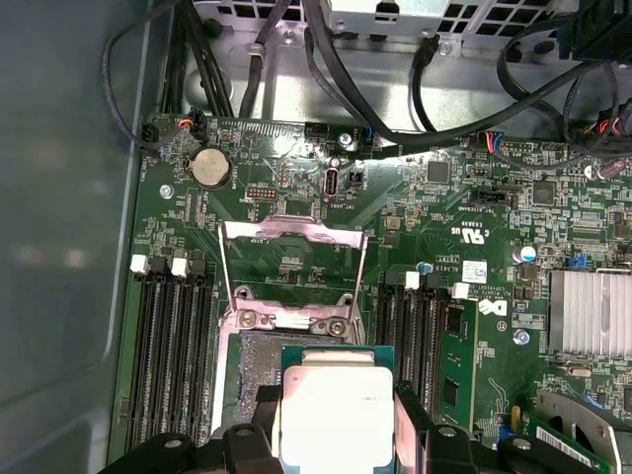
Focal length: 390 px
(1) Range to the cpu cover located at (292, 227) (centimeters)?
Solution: 20.9 centimeters
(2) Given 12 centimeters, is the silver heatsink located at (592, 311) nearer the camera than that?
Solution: no
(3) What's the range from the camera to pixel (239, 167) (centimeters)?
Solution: 21.4 centimeters
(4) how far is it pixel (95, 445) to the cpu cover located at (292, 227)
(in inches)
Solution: 5.9 inches
